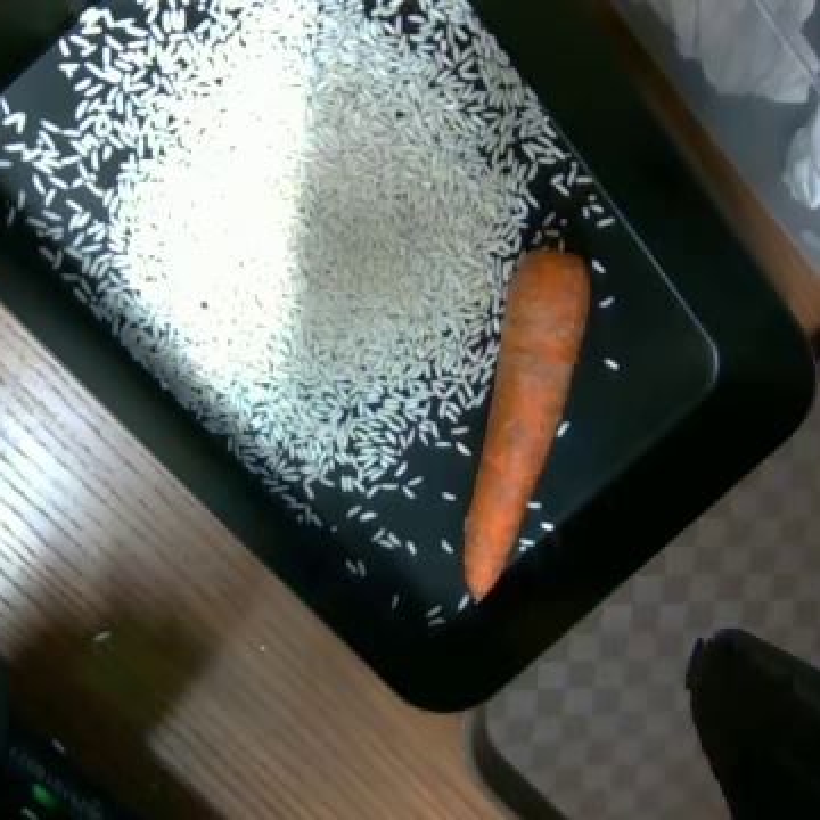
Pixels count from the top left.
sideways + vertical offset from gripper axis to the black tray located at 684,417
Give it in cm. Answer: 13.5 to the right, then 5.8 down
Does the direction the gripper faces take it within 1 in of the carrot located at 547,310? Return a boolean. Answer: false
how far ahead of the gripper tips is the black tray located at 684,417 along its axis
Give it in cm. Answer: 19.0
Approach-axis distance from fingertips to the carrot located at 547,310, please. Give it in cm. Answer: 16.7
